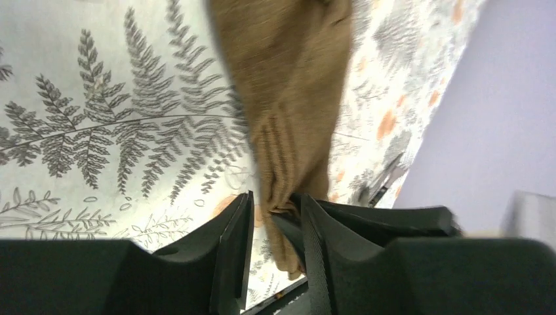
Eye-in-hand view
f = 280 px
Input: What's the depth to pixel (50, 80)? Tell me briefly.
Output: From the viewpoint of this photo, pixel (50, 80) is 9.4 centimetres away.
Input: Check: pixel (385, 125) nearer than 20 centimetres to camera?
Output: no
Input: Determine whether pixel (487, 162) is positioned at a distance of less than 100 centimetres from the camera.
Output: yes
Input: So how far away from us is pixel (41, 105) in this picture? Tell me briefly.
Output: Measured from the camera, pixel (41, 105) is 9.4 centimetres away.
